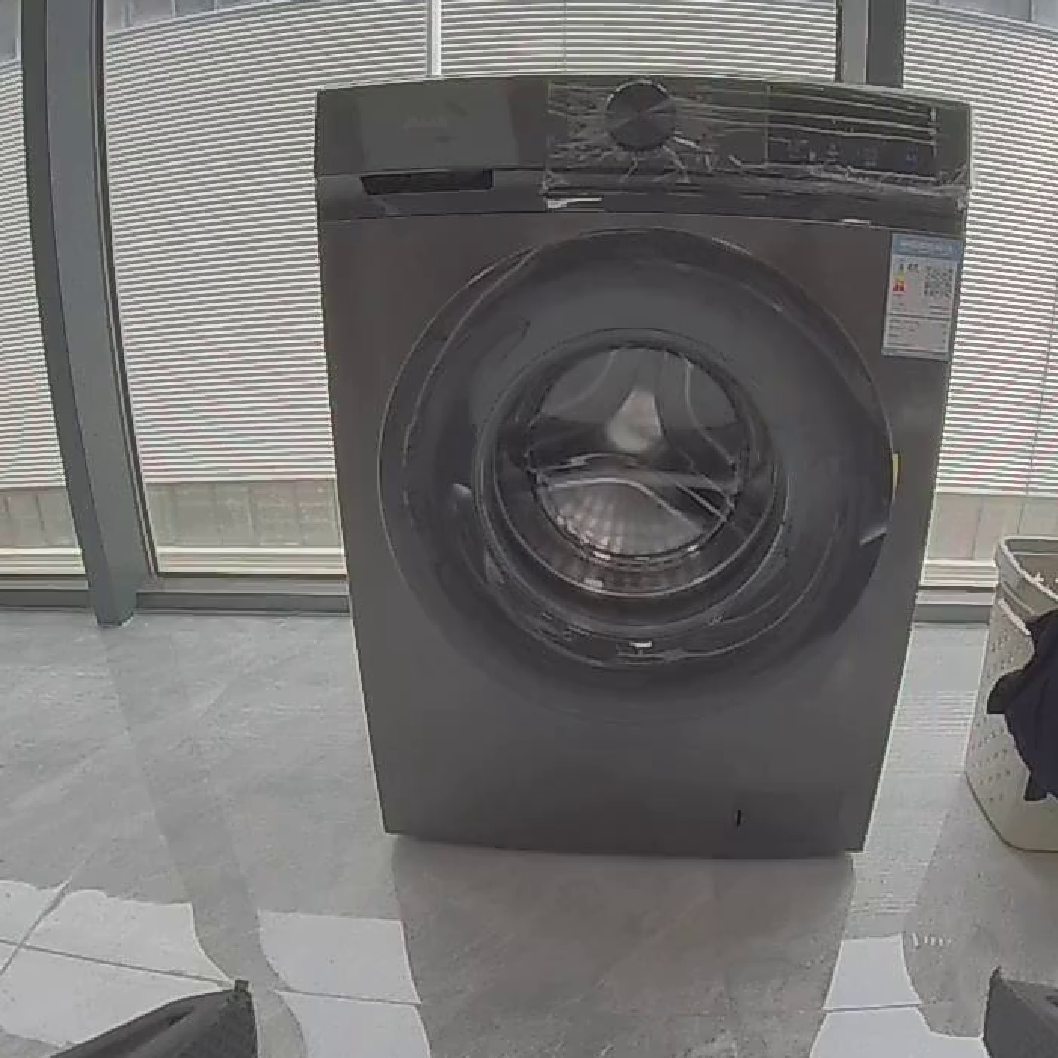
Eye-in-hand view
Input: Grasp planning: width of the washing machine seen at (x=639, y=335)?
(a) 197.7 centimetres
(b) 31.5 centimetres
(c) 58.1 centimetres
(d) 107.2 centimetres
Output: c
